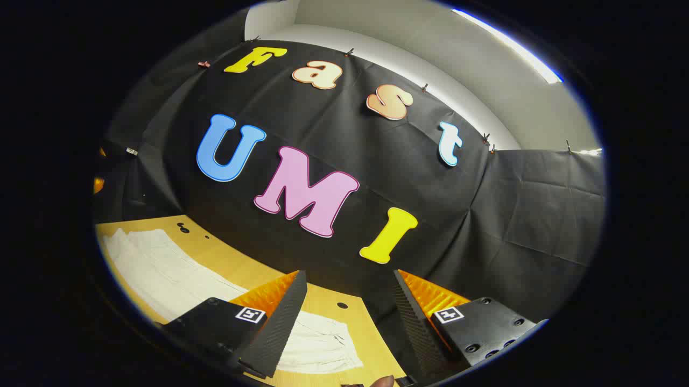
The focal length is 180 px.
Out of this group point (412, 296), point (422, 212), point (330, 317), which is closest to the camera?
point (412, 296)

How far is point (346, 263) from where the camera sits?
737 millimetres

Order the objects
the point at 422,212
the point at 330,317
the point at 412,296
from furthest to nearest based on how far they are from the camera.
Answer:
the point at 422,212
the point at 330,317
the point at 412,296

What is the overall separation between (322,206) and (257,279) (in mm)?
454

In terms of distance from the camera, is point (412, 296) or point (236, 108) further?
point (236, 108)

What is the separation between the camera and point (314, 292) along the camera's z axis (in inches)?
26.93

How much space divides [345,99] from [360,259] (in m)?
0.822

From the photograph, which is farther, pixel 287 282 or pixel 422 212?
pixel 422 212

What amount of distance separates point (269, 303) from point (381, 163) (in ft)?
2.214

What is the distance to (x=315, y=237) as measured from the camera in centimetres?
70.4

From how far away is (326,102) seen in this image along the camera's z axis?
63.3cm

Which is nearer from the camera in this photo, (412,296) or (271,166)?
(412,296)

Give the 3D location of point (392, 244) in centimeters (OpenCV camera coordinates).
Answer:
(21.4, 24.2, 73.6)

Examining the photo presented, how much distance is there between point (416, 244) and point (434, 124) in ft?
2.234

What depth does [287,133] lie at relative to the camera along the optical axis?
2.085 feet

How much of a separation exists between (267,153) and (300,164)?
152mm

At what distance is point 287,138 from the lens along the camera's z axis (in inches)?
25.12

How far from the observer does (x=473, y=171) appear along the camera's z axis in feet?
2.516

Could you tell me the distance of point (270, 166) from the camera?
0.647m

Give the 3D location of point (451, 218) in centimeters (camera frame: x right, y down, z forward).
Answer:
(54.3, 12.0, 76.2)

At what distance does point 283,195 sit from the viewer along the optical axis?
66.7 centimetres

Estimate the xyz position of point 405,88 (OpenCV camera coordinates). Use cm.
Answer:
(31.3, -64.9, 68.9)

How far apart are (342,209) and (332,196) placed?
7.4cm
